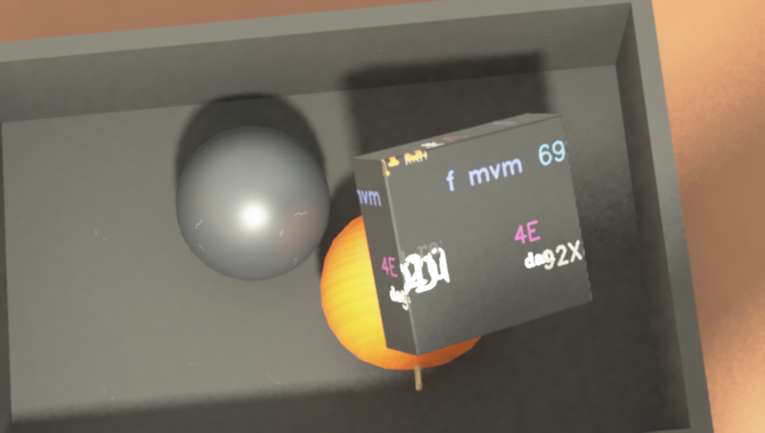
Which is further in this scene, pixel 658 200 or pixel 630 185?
pixel 630 185

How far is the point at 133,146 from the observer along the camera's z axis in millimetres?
860

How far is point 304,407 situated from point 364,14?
0.172 metres

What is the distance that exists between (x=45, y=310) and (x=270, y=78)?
143mm

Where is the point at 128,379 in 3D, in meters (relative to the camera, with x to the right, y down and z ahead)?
(-0.111, 0.071, 0.829)

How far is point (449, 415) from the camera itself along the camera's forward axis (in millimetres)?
820

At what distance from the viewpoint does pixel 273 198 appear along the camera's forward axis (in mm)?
784

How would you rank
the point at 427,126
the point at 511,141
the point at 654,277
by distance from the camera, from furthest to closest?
the point at 427,126 > the point at 654,277 > the point at 511,141

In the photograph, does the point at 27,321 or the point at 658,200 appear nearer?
the point at 658,200

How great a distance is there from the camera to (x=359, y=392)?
2.704 feet

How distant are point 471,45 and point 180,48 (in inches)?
5.01

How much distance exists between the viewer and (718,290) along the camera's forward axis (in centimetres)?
83.7

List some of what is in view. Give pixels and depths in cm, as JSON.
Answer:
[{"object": "box", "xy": [472, 232], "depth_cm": 73.7}]

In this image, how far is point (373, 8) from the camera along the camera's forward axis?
2.620ft

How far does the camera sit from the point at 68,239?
848mm

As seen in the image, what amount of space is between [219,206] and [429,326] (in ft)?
0.367

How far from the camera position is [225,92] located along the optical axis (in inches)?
33.62

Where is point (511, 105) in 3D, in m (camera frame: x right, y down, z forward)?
(0.059, -0.050, 0.861)
